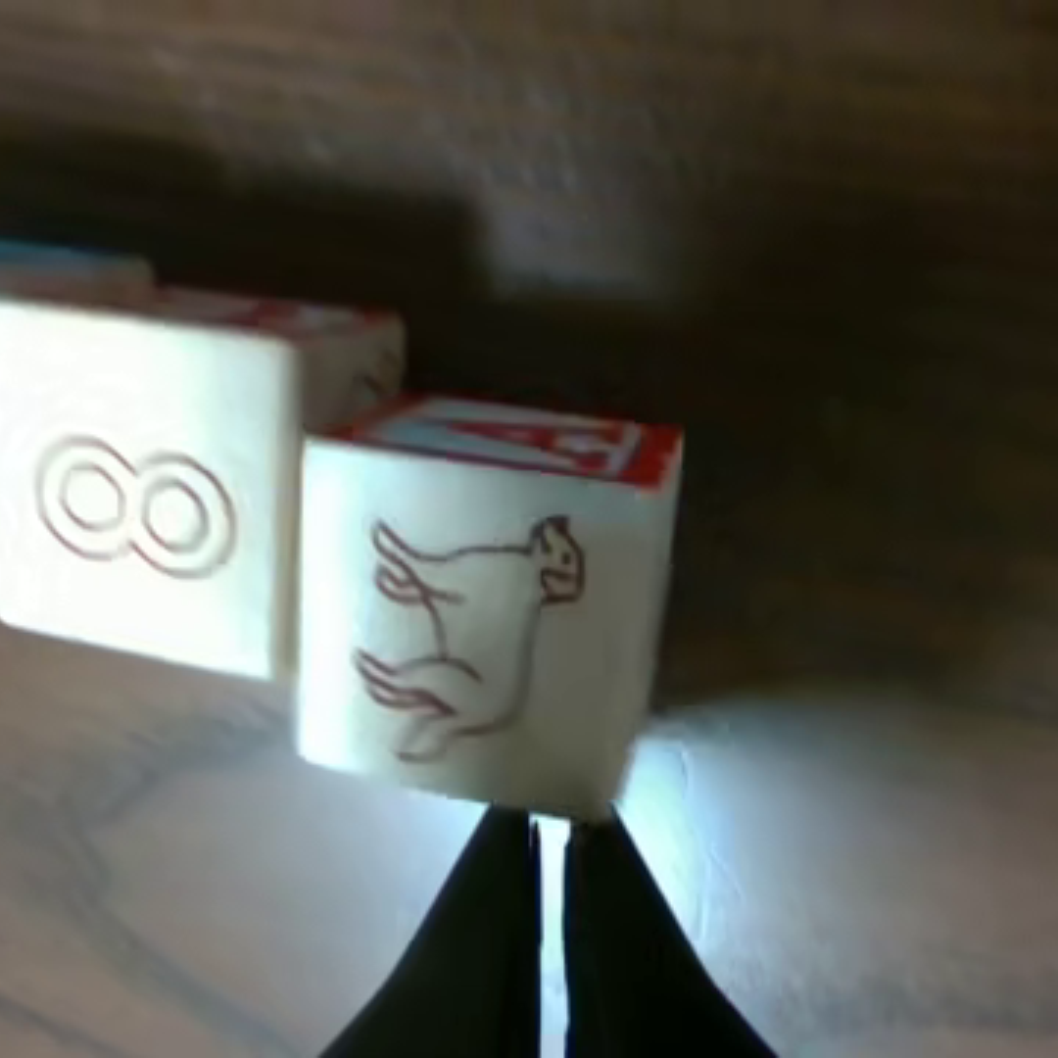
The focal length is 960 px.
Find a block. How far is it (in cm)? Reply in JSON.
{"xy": [486, 509], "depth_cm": 7.5}
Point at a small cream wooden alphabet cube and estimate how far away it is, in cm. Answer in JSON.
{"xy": [160, 401], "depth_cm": 8.0}
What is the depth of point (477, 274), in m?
0.10
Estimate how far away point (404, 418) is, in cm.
9.0
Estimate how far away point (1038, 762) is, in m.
0.10
